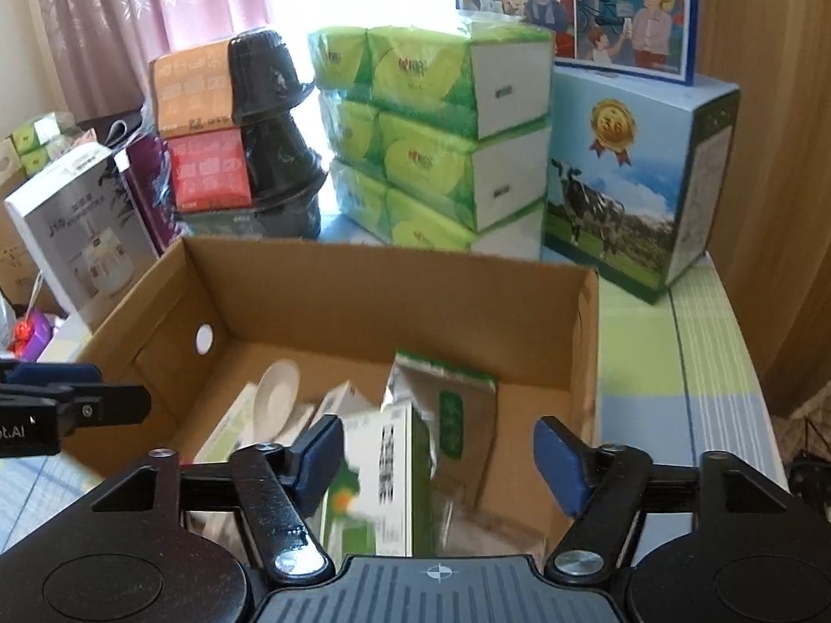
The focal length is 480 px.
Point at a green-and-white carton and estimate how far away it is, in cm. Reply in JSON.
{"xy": [473, 181], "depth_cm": 36.1}
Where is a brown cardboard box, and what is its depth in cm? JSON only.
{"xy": [335, 308], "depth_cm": 37.1}
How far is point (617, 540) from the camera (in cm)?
6.2
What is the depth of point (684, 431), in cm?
33.4
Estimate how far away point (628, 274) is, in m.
0.440
